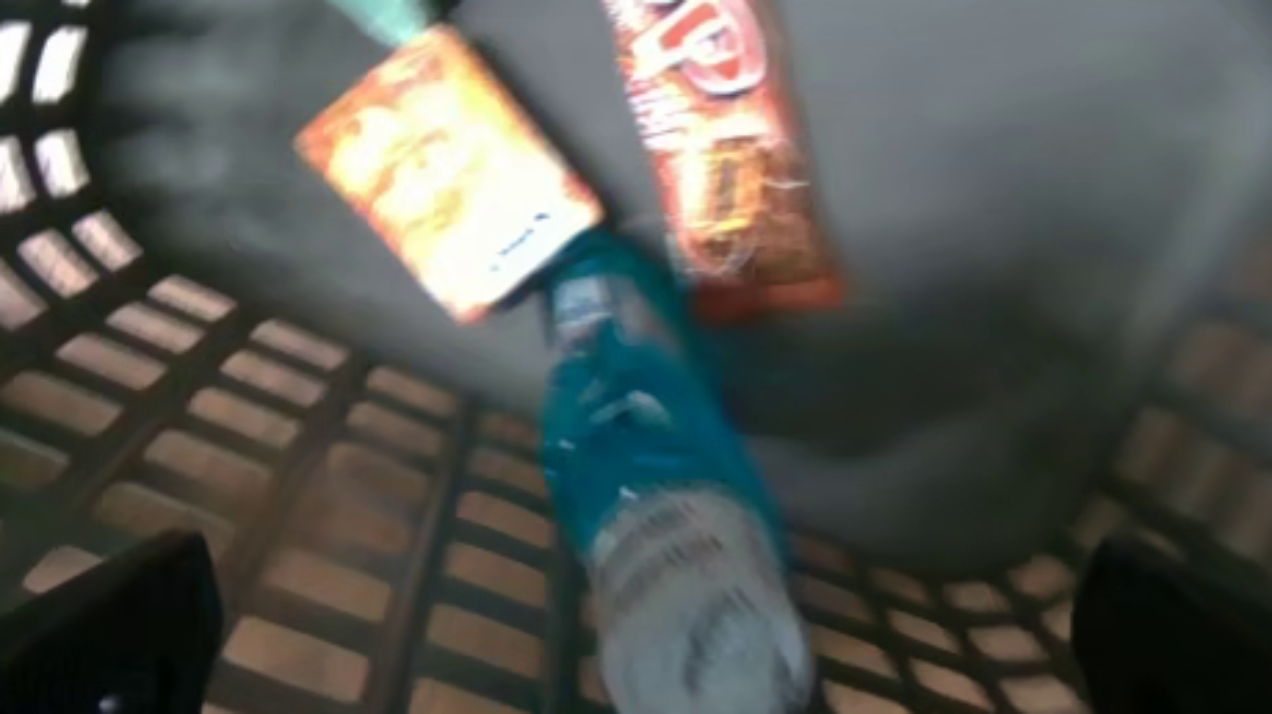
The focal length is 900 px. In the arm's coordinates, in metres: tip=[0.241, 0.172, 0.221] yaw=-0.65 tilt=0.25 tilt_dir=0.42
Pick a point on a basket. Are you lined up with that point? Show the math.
Basket: pixel (29, 405)
Where the gripper would land: (560, 245)
Gap right in the image ≈ -0.120 m
Gap up in the image ≈ -0.021 m
Image right, in the arm's axes = (cos(yaw), sin(yaw)) = (cos(-0.65), sin(-0.65)) = (0.796, -0.605)
Image up, in the arm's axes = (-sin(yaw), cos(yaw)) = (0.605, 0.796)
Move = gap right × image right + gap up × image up = -0.120 × (0.796, -0.605) + (-0.021) × (0.605, 0.796) = (-0.108, 0.056) m
Target = tip + move = (0.241, 0.172) + (-0.108, 0.056) = (0.133, 0.228) m
Distance to move = √((-0.108)² + 0.056²) = 0.122 m
Lined up (within 0.02 m)? 0.122 ≥ 0.02, so no
